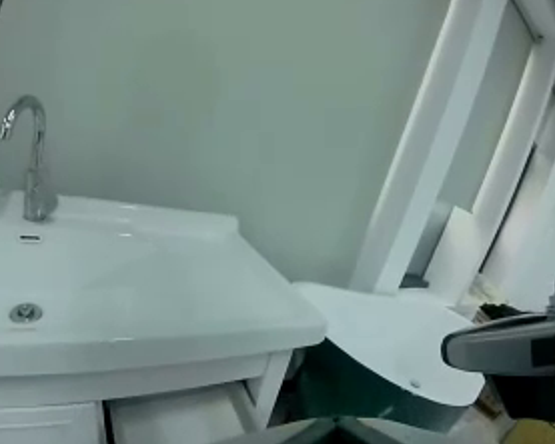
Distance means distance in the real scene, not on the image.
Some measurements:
Query: If I drew a straight line from the point at (353, 435) to the point at (381, 153), how long would it be?
Result: ~4.7 ft
Query: If I'm looking through this camera, how far away is the point at (281, 199)?
Result: ~3.9 ft
Query: Work out how far the point at (383, 249) is from the point at (497, 281).
Result: ~6.3 ft
Query: Please report the distance between the lens and the point at (383, 249).
Result: ~4.6 ft
